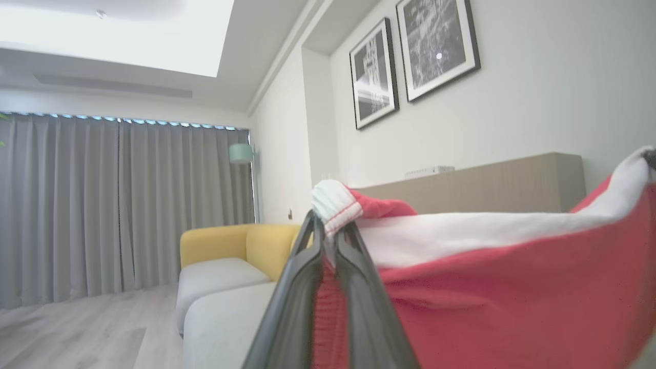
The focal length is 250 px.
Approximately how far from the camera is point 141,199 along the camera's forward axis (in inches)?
117.00

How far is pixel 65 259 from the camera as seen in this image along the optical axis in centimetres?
255.5

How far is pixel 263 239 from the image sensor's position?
210.7cm

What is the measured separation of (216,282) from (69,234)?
231.5 cm

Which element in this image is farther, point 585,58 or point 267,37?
point 267,37

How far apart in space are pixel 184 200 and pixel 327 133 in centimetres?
223.3

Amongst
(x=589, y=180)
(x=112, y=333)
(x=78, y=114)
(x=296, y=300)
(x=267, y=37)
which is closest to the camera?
(x=296, y=300)

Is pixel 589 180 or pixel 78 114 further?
pixel 78 114

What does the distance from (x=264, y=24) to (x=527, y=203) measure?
7.536 ft

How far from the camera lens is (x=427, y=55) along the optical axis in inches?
51.75

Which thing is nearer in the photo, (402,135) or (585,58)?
(585,58)

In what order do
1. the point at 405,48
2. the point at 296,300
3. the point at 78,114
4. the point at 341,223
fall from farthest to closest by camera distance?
the point at 78,114 → the point at 405,48 → the point at 341,223 → the point at 296,300

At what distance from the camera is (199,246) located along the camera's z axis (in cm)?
252.6

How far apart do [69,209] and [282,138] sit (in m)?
2.495

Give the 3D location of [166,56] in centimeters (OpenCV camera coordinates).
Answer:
(-156.6, -135.6, 235.8)

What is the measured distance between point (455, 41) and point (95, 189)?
145.57 inches

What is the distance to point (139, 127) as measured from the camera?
3053 millimetres

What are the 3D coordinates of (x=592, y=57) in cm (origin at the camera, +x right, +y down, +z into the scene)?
(90.0, -47.3, 79.3)

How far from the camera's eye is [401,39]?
1.463m

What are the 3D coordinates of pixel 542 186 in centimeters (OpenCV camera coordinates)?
(63.6, -2.8, 72.3)

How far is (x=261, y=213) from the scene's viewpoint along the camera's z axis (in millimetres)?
3326

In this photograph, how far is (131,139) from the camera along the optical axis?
299.2 centimetres

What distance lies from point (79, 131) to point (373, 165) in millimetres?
3355
